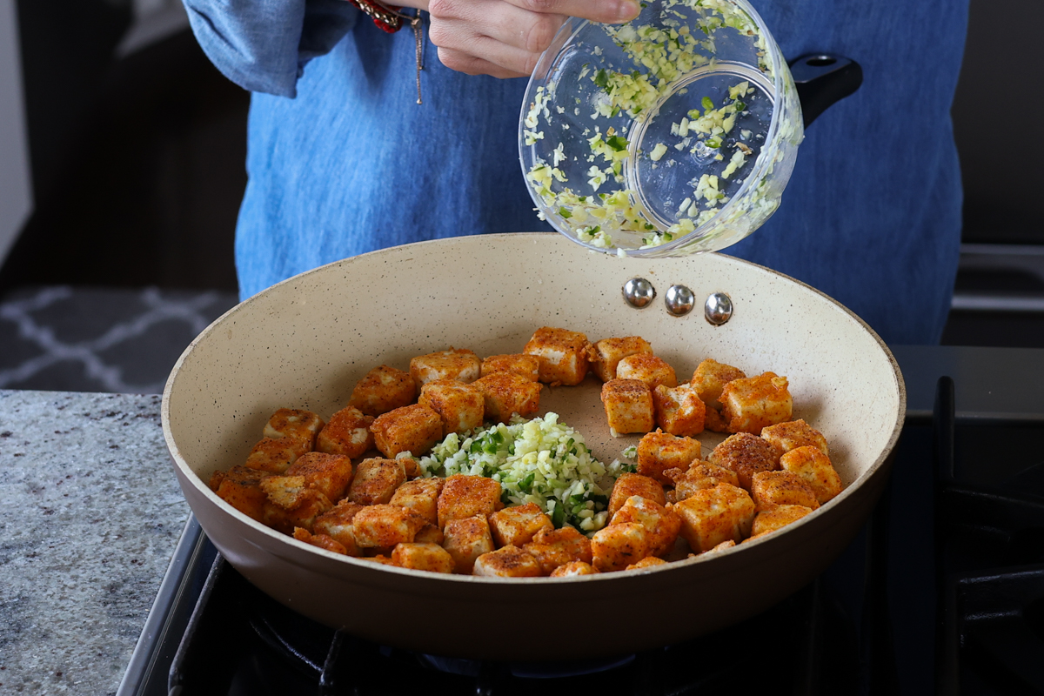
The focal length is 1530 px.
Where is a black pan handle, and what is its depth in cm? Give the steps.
Pixel: (824, 82)
Edge pixels: (799, 98), (855, 62)
Size in the image = sqrt((855 - 799)^2 + (98 - 62)^2) = 67 px
Actual size ≈ 2.9 cm
Distance from the camera = focal length * actual size / size in the image = 1530 * 2.9 / 67 = 66.2 cm
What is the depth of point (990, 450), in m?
0.644
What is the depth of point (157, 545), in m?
0.605
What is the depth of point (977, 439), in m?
0.650
